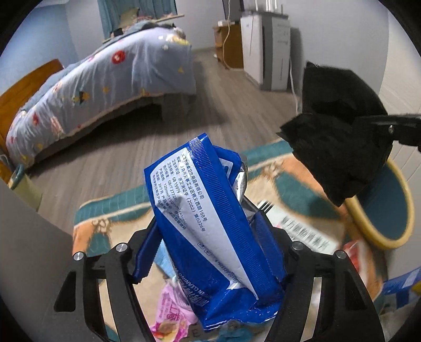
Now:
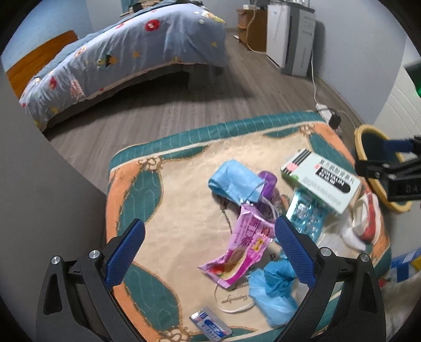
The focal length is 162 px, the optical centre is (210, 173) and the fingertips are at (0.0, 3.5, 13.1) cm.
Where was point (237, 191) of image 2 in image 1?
[170, 266]
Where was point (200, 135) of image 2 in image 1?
[144, 195]
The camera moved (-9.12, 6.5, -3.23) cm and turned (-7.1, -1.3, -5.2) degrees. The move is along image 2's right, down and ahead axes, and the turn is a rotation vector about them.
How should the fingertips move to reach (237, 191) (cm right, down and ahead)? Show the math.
Same point in image 1: (170, 266)
Lens distortion: too large to triangulate
Estimated depth ≈ 21.8 cm
Right of the camera = (x - centre x) · depth / focal length = (237 - 210) · 21.8 / 162 = 3.6 cm
Down from the camera = (y - centre y) · depth / focal length = (191 - 173) · 21.8 / 162 = 2.4 cm
From the fingertips = (right, down, depth) - fingertips = (3.6, 2.4, 21.8) - (0.0, 3.5, 13.1) = (3.6, -1.1, 8.7) cm
Would the fingertips close on that exact spot? no
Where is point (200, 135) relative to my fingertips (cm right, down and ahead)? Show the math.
Same point in image 1: (144, 195)
Lens distortion: too large to triangulate
Estimated depth ≈ 30.3 cm
Right of the camera ≈ -1.9 cm
Down from the camera ≈ -7.3 cm
From the fingertips = (right, down, depth) - fingertips = (-1.9, -7.3, 30.3) - (0.0, 3.5, 13.1) = (-1.9, -10.8, 17.2) cm
Would the fingertips close on that exact spot? no
